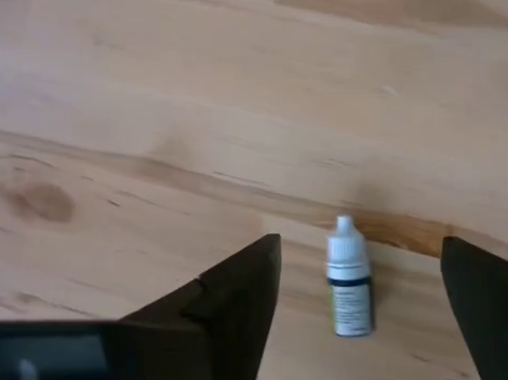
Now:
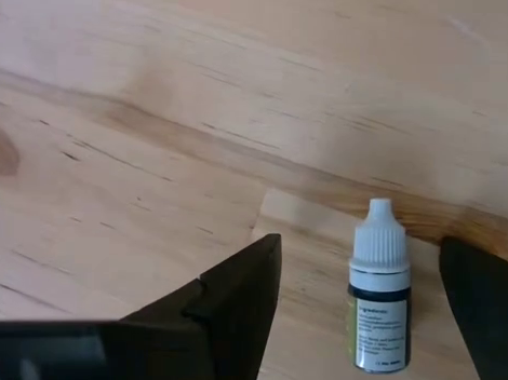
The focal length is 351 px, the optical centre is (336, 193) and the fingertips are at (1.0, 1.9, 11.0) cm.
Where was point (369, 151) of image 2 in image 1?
[334, 182]
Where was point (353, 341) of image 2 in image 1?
[333, 316]
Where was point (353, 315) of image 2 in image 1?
[332, 298]
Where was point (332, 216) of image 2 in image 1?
[310, 230]
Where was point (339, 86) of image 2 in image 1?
[310, 139]
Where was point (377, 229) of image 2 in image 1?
[343, 237]
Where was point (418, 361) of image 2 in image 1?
[382, 328]
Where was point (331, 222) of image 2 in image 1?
[309, 235]
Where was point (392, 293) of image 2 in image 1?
[357, 280]
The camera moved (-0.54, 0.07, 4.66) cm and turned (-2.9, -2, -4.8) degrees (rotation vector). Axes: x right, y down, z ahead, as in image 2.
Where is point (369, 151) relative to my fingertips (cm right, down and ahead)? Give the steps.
In image 1: (334, 182)
Lens distortion: small
Without the rotation = (334, 182) rotated by (2.9, 2, 4.8) degrees = (348, 165)
Shift in x = 348 - 369 = -21 px
Pixels from centre = 348 - 336 = 12 px
Depth = (focal length × move right - pixels from centre × move ahead) / shift = (351 × (-0.54) - 12 × 4.66) / (-21) = (-189.54 - 55.92) / (-21) = -245.46 / (-21) = 11.7 cm
Right of the camera = (x - centre x) × depth / focal length = (369 - 336) × 11.7 / 351 = 1.1 cm
Down from the camera = (y - centre y) × depth / focal length = (151 - 193) × 11.7 / 351 = -1.4 cm
From the fingertips = (right, down, depth) - fingertips = (1.1, -1.4, 11.7) - (1.0, 1.9, 11.0) = (0.1, -3.3, 0.7) cm
Between the fingers? no
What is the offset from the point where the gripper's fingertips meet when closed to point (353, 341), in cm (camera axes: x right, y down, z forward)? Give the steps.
In image 1: (333, 316)
Lens distortion: small
Without the rotation = (333, 316) rotated by (2.9, 2, 4.8) degrees = (336, 296)
Shift in y = 296 - 341 = -45 px
Pixels from centre = 296 - 193 = 103 px
Depth = (focal length × move down - pixels from centre × move ahead) / shift = (351 × 0.07 - 103 × 4.66) / (-45) = (24.57 - 479.98) / (-45) = -455.41 / (-45) = 10.1 cm
Right of the camera = (x - centre x) × depth / focal length = (353 - 336) × 10.1 / 351 = 0.5 cm
Down from the camera = (y - centre y) × depth / focal length = (341 - 193) × 10.1 / 351 = 4.3 cm
From the fingertips = (right, down, depth) - fingertips = (0.5, 4.3, 10.1) - (1.0, 1.9, 11.0) = (-0.5, 2.4, -0.9) cm
Between the fingers? no
